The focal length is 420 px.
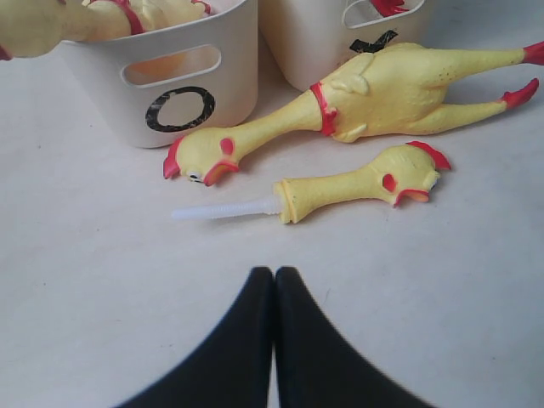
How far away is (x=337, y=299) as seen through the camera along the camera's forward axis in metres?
0.339

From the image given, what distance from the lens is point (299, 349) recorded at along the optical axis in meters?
0.076

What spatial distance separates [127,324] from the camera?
1.098 feet

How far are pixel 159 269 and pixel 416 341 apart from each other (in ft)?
0.702

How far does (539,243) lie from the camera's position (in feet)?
1.180

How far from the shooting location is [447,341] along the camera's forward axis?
12.59 inches

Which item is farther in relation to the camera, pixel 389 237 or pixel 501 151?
pixel 501 151

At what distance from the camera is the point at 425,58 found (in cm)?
36.0

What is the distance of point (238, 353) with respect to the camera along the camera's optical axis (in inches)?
2.91

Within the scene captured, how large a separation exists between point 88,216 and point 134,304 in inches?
3.93

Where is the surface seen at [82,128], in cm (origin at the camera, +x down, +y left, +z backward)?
(-5.9, 19.8, -44.3)

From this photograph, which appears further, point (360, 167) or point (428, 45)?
point (428, 45)

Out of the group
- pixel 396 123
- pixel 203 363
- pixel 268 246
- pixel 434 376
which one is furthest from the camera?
pixel 396 123

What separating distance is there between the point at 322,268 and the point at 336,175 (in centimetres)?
8.2

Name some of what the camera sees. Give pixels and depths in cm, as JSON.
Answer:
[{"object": "thin white tube", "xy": [223, 209], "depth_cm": 36.8}, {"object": "small chicken", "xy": [357, 182], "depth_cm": 36.6}, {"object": "table", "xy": [374, 280], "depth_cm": 34.6}]

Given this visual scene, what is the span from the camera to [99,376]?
12.43 inches

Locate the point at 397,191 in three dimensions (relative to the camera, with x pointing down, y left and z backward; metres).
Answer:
(0.006, -0.111, -0.368)

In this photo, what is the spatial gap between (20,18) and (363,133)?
28.7 cm
